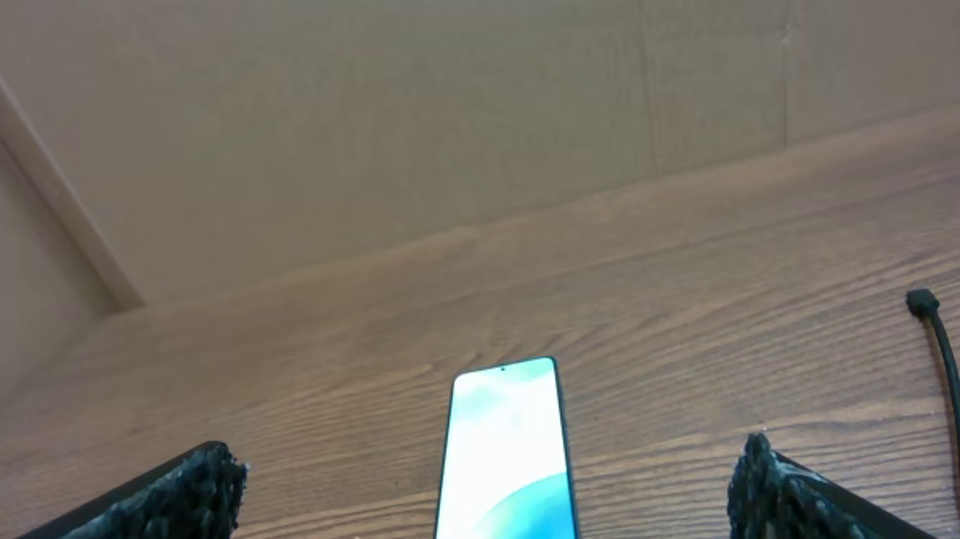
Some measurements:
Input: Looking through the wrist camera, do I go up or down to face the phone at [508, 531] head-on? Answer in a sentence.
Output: For pointing at the phone, the required shift in the wrist image is down.
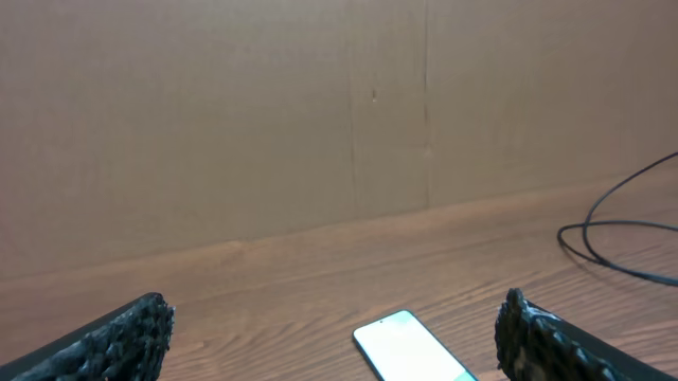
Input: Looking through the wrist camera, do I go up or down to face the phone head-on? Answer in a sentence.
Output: For pointing at the phone, the required shift in the wrist image is down.
